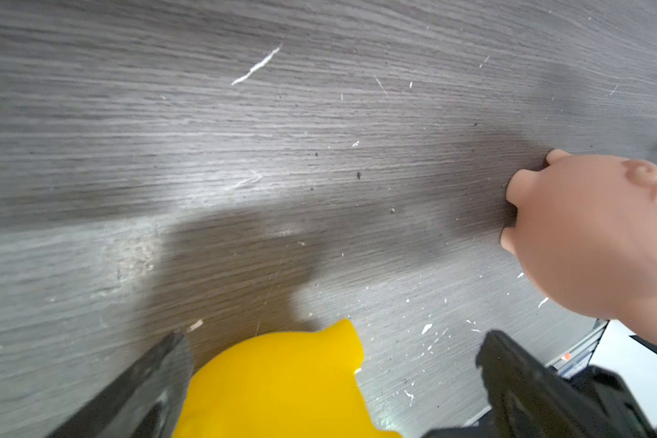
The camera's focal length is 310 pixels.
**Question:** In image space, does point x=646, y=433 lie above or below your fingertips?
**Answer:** below

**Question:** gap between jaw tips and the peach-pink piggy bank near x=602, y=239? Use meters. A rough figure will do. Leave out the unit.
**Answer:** 0.20

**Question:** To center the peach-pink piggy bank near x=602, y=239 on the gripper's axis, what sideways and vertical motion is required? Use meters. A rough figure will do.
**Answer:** 0.17 right, 0.03 down

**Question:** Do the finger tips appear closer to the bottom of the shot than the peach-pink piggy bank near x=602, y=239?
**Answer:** yes

